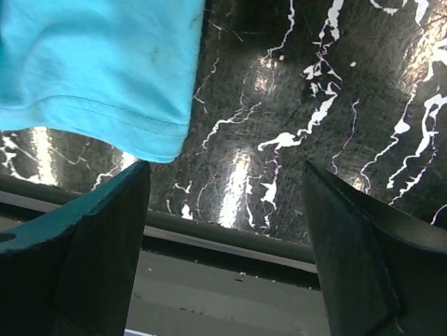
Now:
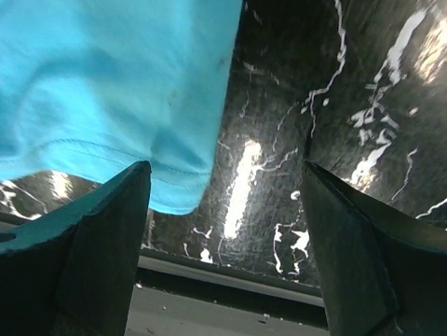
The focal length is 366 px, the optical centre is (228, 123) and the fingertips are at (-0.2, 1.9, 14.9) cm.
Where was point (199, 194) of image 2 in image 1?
[179, 145]
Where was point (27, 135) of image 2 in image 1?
[32, 88]
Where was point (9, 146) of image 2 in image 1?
[16, 96]
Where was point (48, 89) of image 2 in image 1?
[51, 46]
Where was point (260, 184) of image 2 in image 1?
[231, 137]
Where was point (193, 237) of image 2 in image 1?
[174, 193]
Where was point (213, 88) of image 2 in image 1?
[188, 45]
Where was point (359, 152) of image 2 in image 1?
[312, 103]
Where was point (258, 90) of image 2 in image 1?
[226, 47]
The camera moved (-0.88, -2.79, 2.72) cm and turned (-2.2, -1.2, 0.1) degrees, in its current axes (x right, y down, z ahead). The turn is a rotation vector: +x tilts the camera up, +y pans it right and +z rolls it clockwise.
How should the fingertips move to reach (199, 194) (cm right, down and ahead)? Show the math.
Same point in image 1: (179, 145)
Lens distortion: small
Without the rotation = (179, 145) rotated by (2.2, 1.2, -0.1) degrees = (187, 131)
Shift in y = 131 − 194 = -63 px
Pixels from centre = 131 − 123 = 8 px
Depth = (focal length × move down − pixels from centre × move ahead) ÷ shift = (366 × (-2.79) − 8 × 2.72) ÷ (-63) = (-1021.14 − 21.76) ÷ (-63) = -1042.9 ÷ (-63) = 16.6 cm
Right of the camera = (x − centre x) × depth ÷ focal length = (199 − 228) × 16.6 ÷ 366 = -1.3 cm
Down from the camera = (y − centre y) × depth ÷ focal length = (194 − 123) × 16.6 ÷ 366 = 3.2 cm
Offset = (right, down, depth) − fingertips = (-1.3, 3.2, 16.6) − (-0.2, 1.9, 14.9) = (-1.1, 1.3, 1.7) cm
Between the fingers? no
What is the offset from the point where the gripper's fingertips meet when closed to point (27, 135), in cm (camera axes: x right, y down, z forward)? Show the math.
Same point in image 1: (32, 88)
Lens distortion: small
Without the rotation = (32, 88) rotated by (2.2, 1.2, -0.1) degrees = (41, 75)
Shift in y = 75 − 135 = -60 px
Pixels from centre = 75 − 123 = -48 px
Depth = (focal length × move down − pixels from centre × move ahead) ÷ shift = (366 × (-2.79) − (-48) × 2.72) ÷ (-60) = (-1021.14 − (-130.56)) ÷ (-60) = -890.58 ÷ (-60) = 14.8 cm
Right of the camera = (x − centre x) × depth ÷ focal length = (27 − 228) × 14.8 ÷ 366 = -8.1 cm
Down from the camera = (y − centre y) × depth ÷ focal length = (135 − 123) × 14.8 ÷ 366 = 0.5 cm
Offset = (right, down, depth) − fingertips = (-8.1, 0.5, 14.8) − (-0.2, 1.9, 14.9) = (-7.9, -1.4, -0.1) cm
Between the fingers? no
